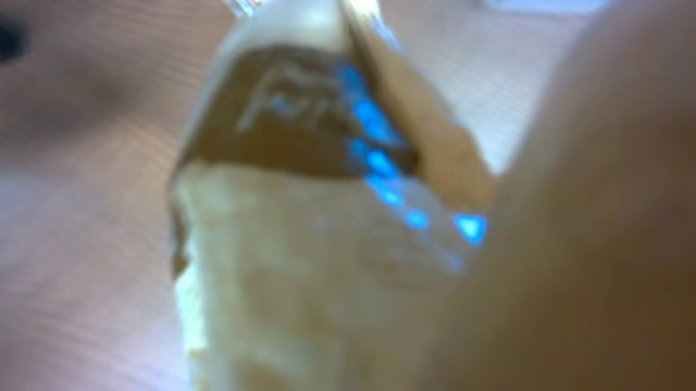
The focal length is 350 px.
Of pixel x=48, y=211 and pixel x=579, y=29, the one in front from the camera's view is pixel x=579, y=29.
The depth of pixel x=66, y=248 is 30 cm.
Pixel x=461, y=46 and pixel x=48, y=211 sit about 36 cm from each other.
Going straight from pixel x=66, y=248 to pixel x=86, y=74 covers 15 cm.
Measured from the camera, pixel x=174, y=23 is 28 cm away.
